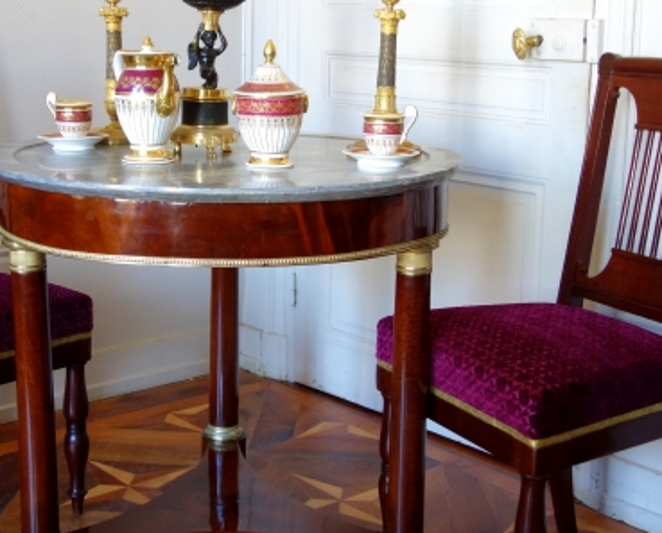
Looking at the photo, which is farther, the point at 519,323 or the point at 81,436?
the point at 81,436

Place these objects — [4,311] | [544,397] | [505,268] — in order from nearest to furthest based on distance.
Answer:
[544,397] < [4,311] < [505,268]

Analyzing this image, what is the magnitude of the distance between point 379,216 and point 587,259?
680 millimetres

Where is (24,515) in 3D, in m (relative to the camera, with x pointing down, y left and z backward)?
(0.46, 0.56, -1.99)

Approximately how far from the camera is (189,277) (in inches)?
134

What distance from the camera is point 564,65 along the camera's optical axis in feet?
8.37

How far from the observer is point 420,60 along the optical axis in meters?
2.89

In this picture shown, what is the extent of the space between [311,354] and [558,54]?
4.05 ft

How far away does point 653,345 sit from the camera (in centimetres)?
201

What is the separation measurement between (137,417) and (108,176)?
55.8 inches

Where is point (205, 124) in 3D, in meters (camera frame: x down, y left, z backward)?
(-0.27, 0.24, -2.12)

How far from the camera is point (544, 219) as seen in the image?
2.65 m

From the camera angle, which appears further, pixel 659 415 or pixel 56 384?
pixel 56 384

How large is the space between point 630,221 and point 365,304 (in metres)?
1.03

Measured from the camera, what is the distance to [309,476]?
2717mm

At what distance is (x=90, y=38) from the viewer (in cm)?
304

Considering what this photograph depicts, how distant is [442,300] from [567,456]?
1.12 metres

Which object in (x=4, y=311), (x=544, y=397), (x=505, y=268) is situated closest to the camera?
(x=544, y=397)

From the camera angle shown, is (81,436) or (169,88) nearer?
(169,88)

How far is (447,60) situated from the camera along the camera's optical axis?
2822 millimetres

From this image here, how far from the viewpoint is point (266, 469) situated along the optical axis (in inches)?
109

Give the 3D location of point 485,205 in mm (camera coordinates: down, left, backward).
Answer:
(-153, -386, -2801)

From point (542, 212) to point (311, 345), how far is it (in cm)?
96
